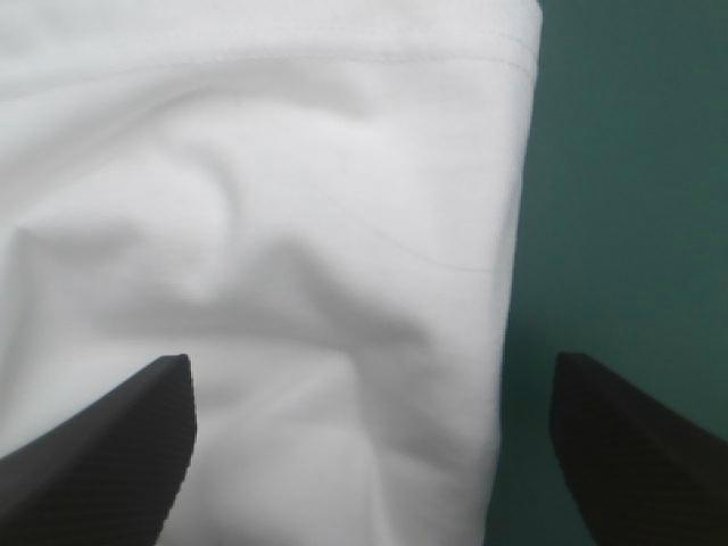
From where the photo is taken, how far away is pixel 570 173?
152 millimetres

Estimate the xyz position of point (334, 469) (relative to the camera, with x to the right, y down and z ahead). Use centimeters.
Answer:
(-0.8, 6.5, 16.5)

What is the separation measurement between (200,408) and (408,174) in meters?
0.093

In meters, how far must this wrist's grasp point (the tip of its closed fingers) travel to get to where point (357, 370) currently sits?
0.045

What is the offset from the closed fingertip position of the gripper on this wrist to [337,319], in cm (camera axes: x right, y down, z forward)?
(-0.9, -1.1, 4.3)

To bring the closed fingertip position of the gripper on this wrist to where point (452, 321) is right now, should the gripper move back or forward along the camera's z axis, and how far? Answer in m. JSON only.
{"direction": "forward", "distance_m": 0.041}

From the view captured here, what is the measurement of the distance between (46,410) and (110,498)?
95 millimetres

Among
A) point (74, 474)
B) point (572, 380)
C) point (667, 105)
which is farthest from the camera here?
point (667, 105)

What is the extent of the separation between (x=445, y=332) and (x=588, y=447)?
0.206ft

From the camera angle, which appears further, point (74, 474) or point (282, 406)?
point (282, 406)

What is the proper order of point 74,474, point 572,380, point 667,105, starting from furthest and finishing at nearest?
point 667,105 > point 572,380 > point 74,474

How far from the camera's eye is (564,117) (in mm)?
153

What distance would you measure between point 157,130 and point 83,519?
0.120 m

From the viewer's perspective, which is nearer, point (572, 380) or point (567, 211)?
point (572, 380)

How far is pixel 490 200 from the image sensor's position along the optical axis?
0.162 metres

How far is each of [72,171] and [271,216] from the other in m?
0.061

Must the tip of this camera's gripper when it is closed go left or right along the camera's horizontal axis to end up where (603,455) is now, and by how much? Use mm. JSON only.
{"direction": "right", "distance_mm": 40}

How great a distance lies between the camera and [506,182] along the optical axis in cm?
16.2

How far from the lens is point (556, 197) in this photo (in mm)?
153

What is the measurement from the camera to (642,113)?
0.146 meters

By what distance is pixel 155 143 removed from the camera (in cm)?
17.2

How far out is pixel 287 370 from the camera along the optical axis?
16.8 cm

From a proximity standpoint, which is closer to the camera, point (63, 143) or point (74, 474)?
point (74, 474)

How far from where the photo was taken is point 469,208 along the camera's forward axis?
0.535 feet

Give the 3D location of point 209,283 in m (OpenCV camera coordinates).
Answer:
(-0.045, 0.011, 0.164)

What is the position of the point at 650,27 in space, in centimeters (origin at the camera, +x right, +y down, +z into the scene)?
(7.3, -5.6, 14.6)

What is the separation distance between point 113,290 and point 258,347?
0.046 meters
